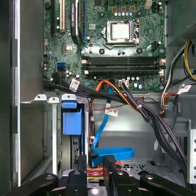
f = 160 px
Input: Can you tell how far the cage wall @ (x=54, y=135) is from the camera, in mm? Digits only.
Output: 192
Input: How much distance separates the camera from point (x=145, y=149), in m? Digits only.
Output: 0.351
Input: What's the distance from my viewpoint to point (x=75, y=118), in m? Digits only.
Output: 0.191
